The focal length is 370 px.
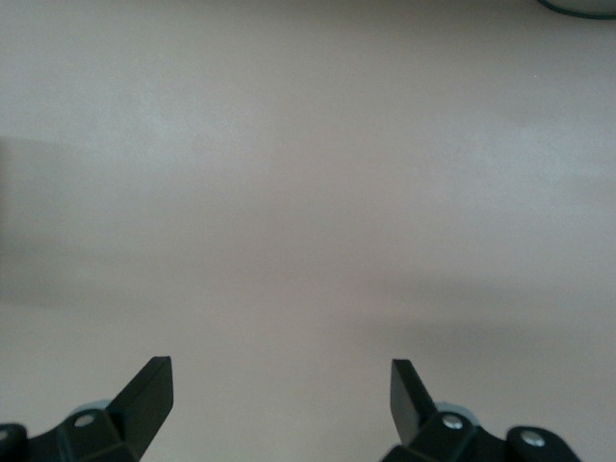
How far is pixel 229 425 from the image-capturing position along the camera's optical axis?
600mm

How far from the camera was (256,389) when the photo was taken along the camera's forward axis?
0.592m

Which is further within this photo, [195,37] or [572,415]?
[572,415]

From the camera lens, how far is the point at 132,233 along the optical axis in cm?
56.4

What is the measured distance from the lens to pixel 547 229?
1.845ft

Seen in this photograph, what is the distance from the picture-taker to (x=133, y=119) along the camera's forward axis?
0.545 m

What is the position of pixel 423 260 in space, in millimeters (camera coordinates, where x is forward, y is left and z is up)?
(568, -172, -43)

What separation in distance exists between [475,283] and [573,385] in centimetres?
23.5

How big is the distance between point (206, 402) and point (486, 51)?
685 millimetres

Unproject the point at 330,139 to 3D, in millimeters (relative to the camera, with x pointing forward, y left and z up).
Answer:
(548, -30, 137)

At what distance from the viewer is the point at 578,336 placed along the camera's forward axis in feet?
1.907

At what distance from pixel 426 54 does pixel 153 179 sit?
0.441 metres

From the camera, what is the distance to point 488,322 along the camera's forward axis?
57.9 centimetres

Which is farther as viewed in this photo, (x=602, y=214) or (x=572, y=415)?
(x=572, y=415)

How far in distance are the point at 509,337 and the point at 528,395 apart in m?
0.104

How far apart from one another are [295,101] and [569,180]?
42.7cm

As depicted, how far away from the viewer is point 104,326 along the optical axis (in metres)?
0.581

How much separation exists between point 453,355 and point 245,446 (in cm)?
36.6

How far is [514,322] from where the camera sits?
0.579 meters

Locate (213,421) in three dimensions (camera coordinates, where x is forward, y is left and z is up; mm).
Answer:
(599, 157, -305)

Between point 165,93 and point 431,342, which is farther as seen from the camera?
point 431,342
